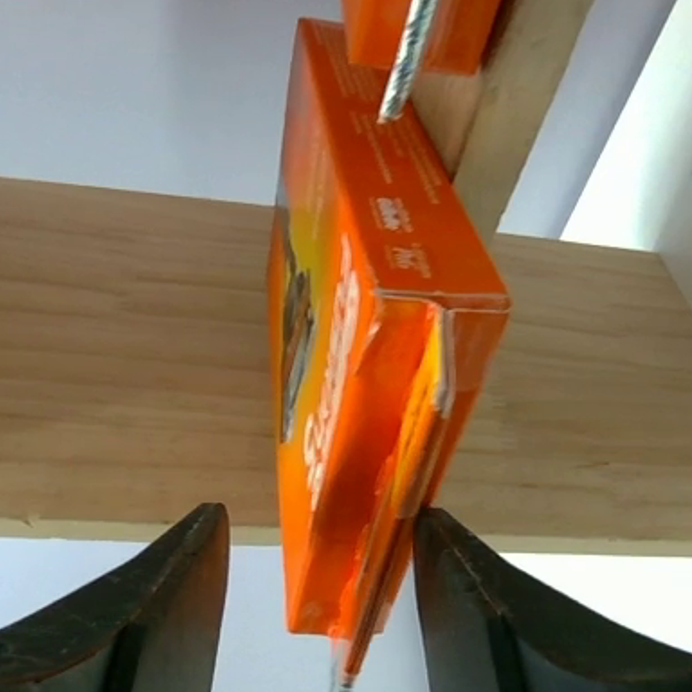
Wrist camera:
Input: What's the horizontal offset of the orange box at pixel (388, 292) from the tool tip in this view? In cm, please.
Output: 1.3 centimeters right
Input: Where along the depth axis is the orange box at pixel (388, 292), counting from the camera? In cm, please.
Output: 11.2 centimeters
